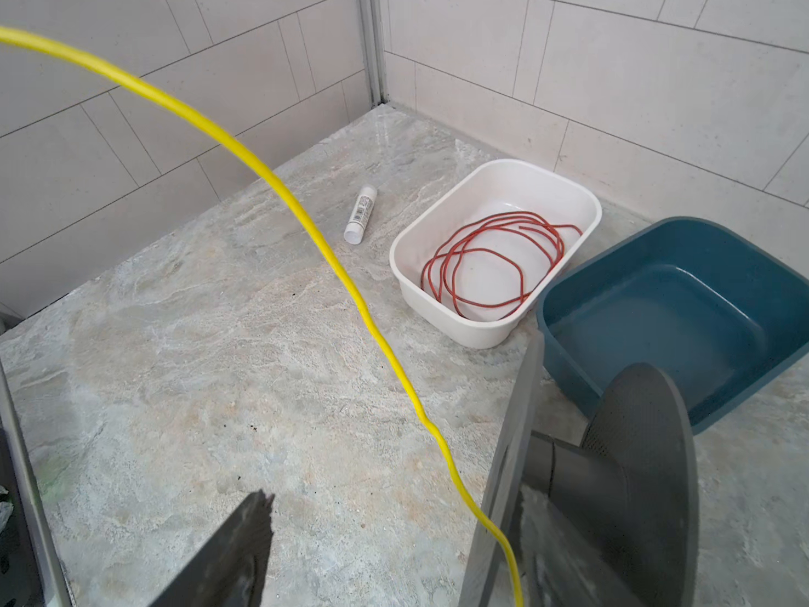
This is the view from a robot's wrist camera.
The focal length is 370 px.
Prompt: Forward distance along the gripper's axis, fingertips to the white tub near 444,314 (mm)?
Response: 266 mm

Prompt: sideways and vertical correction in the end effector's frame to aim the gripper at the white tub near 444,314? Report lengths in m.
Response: right 0.055 m, down 0.090 m

